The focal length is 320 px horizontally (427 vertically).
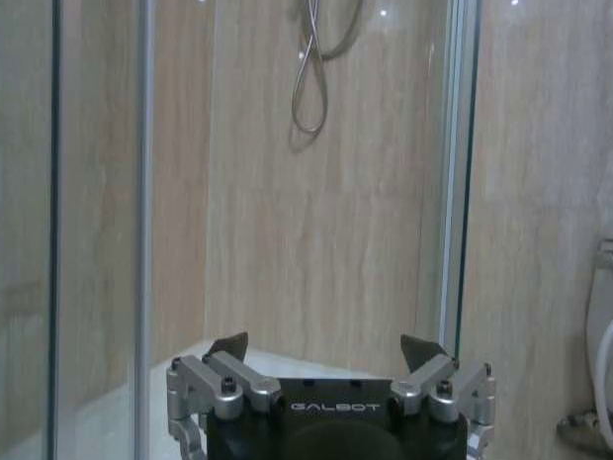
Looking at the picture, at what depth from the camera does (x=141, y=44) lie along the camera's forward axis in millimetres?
379

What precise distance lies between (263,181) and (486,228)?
2.433ft

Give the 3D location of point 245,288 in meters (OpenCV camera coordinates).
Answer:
(-0.223, 0.162, 1.181)

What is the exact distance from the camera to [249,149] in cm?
117.8

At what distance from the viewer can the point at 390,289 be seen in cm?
103.7

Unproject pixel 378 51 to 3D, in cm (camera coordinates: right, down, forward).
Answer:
(23.7, -43.9, 105.5)

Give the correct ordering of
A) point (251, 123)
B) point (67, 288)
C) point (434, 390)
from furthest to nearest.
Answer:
point (251, 123) → point (67, 288) → point (434, 390)

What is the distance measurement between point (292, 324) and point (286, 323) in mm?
22

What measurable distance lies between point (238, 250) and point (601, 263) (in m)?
1.084

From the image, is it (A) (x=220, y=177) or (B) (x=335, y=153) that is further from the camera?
(A) (x=220, y=177)

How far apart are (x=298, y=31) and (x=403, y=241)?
25.98 inches

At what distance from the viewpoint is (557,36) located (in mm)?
914

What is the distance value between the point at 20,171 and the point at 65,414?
0.769ft

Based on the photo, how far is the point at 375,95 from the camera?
1058 mm

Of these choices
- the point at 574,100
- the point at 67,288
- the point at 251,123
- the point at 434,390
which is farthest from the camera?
the point at 251,123

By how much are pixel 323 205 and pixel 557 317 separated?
73.5 centimetres

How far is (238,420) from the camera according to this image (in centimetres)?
12.3

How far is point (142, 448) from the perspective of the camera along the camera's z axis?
1.260 feet

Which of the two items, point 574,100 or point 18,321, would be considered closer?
point 18,321

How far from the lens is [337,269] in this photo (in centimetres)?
108.6

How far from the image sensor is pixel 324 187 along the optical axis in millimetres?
1101

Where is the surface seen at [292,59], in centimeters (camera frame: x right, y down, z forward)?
(-5.0, -45.1, 113.9)

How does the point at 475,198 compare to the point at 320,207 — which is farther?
the point at 320,207
